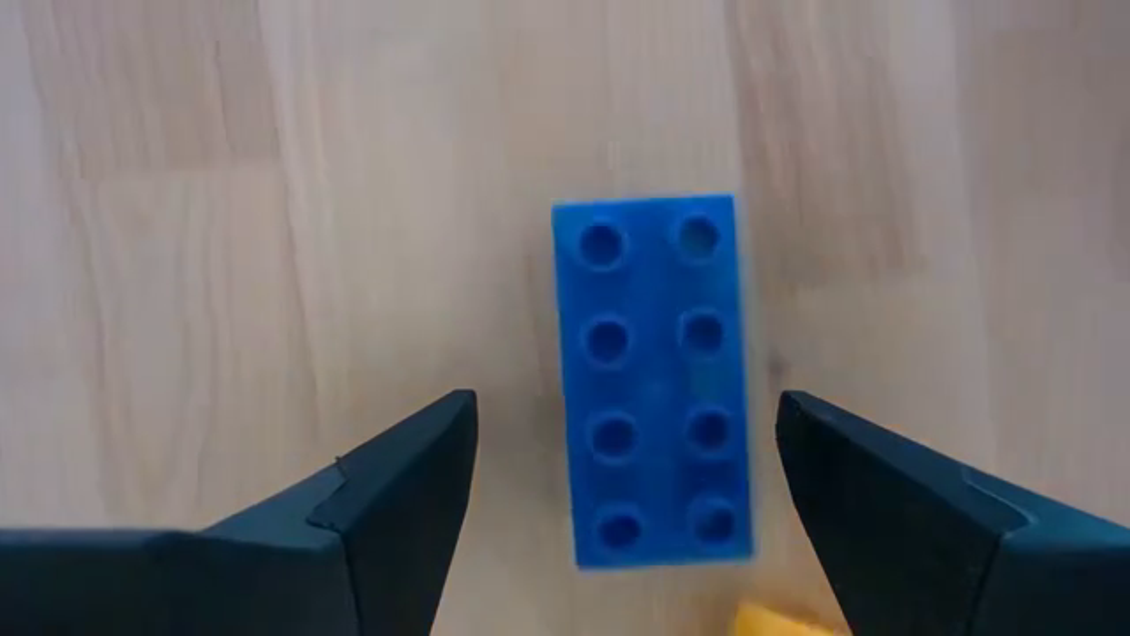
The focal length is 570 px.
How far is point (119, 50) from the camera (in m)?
0.118
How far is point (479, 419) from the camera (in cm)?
12.0
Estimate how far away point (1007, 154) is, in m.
0.123
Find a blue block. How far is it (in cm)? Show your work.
Position in the image: (657, 378)
Endpoints: (644, 199), (665, 564)
Apparent size = √((665 - 644)² + (564 - 199)²) = 366 px
True size ≈ 6.2 cm
Distance = focal length · true size / apparent size = 570 · 6.2 / 366 = 9.7 cm
